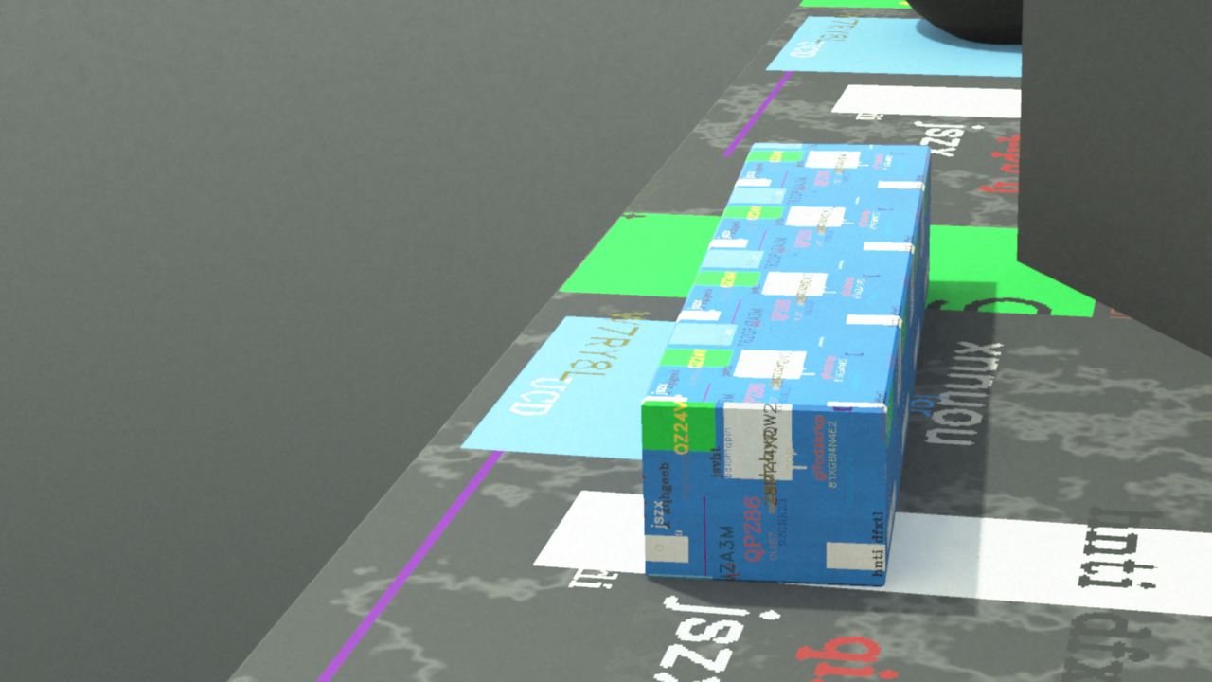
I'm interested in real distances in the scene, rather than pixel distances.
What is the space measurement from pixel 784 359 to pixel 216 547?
6.939ft

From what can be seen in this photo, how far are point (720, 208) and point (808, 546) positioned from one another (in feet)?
0.846

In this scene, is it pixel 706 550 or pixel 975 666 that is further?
pixel 706 550

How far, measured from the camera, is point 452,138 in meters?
4.094

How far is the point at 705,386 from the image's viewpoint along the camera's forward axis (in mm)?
475

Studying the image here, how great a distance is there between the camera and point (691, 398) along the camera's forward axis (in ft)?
1.539

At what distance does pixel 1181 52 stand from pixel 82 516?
217.6 cm

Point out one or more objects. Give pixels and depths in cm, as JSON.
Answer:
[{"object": "box", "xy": [793, 373], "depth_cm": 48.0}]

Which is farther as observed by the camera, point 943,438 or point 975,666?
point 943,438

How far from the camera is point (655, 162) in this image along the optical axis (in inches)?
154.23

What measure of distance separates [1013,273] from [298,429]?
7.393 feet

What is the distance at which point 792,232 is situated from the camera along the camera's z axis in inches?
22.40

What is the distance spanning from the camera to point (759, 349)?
0.494 m

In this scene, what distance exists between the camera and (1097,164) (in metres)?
0.621

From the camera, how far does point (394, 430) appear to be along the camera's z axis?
9.341 feet

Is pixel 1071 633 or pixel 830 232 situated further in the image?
pixel 830 232

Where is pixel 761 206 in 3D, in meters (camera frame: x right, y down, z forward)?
(0.036, -0.031, 0.590)

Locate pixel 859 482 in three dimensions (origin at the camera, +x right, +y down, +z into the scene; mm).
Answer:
(47, 26, 467)
